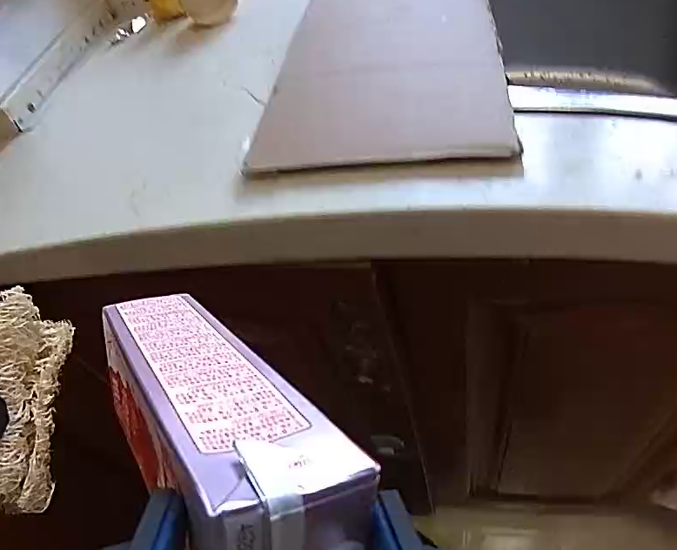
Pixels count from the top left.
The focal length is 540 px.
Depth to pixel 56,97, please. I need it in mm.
525mm

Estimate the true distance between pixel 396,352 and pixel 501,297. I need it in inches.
3.7in

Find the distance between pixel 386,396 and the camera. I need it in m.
0.454m

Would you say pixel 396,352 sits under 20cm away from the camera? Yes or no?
no

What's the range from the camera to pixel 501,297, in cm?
34.5cm

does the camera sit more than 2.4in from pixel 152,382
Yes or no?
yes

